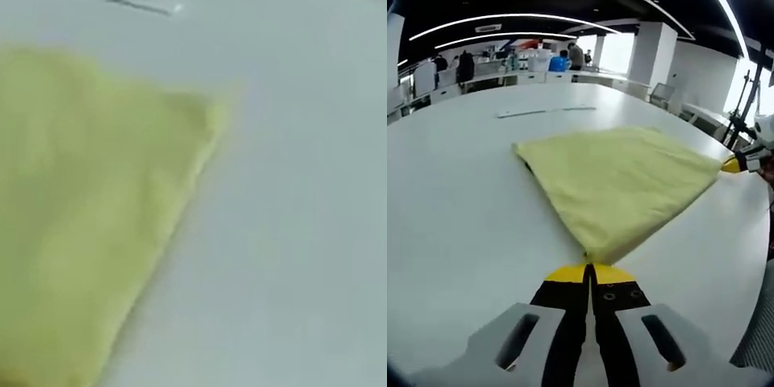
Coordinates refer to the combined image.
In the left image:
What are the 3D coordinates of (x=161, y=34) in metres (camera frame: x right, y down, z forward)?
(-0.022, -0.140, 0.360)

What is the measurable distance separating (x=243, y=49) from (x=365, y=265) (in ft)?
0.772

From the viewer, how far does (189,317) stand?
0.550ft

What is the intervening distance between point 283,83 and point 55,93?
0.190 meters

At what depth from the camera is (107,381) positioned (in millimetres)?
139

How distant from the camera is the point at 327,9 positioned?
0.585 meters

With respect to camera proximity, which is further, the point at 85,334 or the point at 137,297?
the point at 137,297

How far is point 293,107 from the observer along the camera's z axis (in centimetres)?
31.7

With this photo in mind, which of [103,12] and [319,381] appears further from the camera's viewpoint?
[103,12]

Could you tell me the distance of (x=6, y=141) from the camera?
0.675 ft

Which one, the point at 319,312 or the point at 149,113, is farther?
the point at 149,113

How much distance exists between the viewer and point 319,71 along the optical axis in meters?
0.386

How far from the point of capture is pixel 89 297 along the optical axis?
0.512 feet

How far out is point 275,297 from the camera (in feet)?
0.611

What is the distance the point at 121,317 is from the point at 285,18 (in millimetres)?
444

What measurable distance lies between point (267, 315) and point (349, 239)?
3.08 inches

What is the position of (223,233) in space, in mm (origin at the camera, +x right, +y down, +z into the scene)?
(15, 19, 205)

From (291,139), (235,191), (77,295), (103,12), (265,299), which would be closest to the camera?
(77,295)

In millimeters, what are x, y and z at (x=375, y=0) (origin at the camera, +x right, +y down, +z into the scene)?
(408, -379, 761)

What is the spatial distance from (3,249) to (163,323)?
7.2cm

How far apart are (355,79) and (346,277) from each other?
26.0cm

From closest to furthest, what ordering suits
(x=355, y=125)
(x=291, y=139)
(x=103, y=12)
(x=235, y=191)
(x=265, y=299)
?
(x=265, y=299)
(x=235, y=191)
(x=291, y=139)
(x=355, y=125)
(x=103, y=12)

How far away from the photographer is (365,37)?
527 millimetres
